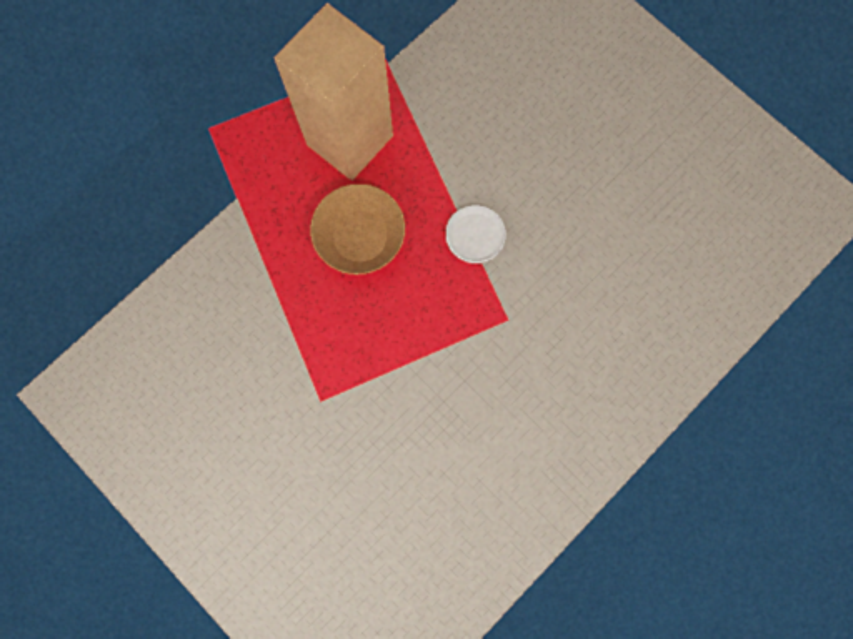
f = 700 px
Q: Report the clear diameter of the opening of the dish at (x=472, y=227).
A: 8 cm
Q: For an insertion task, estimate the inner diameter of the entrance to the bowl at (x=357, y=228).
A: 13 cm
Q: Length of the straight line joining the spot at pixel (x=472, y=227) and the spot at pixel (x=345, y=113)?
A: 27 cm
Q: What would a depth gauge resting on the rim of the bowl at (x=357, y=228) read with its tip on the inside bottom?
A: 4 cm
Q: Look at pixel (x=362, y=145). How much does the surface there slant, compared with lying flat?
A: 90 deg
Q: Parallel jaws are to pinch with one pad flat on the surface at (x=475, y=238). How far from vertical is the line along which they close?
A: 0 deg
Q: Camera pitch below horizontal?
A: 79 deg
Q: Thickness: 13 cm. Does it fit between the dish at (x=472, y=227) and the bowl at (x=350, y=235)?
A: no
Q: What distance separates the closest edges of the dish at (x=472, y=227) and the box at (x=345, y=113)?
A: 16 cm
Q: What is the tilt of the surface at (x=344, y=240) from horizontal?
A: 2 deg
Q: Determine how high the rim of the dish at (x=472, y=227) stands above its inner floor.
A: 1 cm
